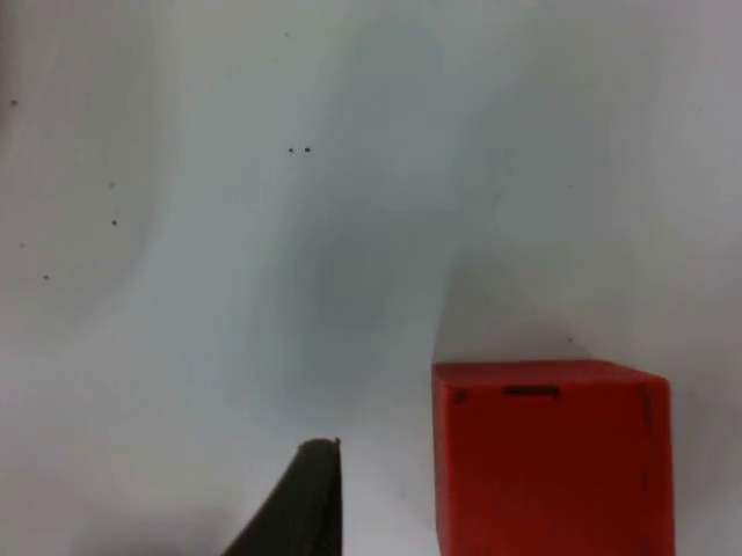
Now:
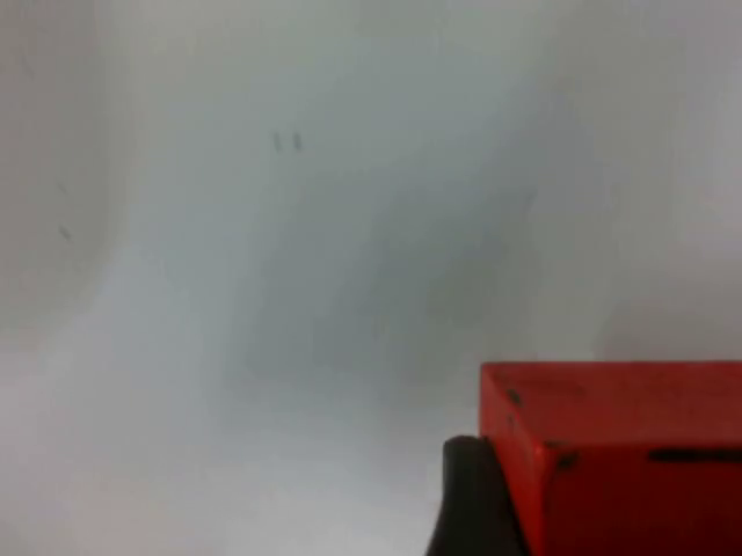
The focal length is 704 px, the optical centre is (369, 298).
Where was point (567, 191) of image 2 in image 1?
[529, 191]
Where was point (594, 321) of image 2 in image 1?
[552, 297]
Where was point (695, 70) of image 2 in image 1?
[631, 93]
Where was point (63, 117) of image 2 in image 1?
[120, 132]
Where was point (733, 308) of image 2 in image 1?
[665, 286]
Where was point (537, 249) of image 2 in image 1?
[506, 238]
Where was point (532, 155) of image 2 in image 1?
[501, 162]
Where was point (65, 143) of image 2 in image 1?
[122, 153]
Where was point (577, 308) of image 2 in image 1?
[539, 287]
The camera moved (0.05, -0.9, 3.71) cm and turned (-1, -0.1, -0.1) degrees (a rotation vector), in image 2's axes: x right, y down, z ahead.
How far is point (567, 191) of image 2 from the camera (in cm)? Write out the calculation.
Match in image 1: (529, 191)
Lens distortion: small
Corrected for the turn = (529, 191) rotated by (1, 0.1, 0.1) degrees = (531, 179)
Disparity in x = 531 − 567 = -36 px
Pixels from centre = 531 − 369 = 162 px
Depth = (focal length × move right − pixels from centre × move ahead) ÷ disparity = (704 × 0.05 − 162 × 3.71) ÷ (-36) = (35.2 − 601.02) ÷ (-36) = -565.82 ÷ (-36) = 15.7 cm
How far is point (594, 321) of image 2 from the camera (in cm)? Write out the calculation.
Match in image 1: (552, 297)
Lens distortion: small
Corrected for the turn = (552, 297) rotated by (1, 0.1, 0.1) degrees = (553, 285)
Disparity in x = 553 − 594 = -41 px
Pixels from centre = 553 − 369 = 184 px
Depth = (focal length × move right − pixels from centre × move ahead) ÷ disparity = (704 × 0.05 − 184 × 3.71) ÷ (-41) = (35.2 − 682.64) ÷ (-41) = -647.44 ÷ (-41) = 15.8 cm
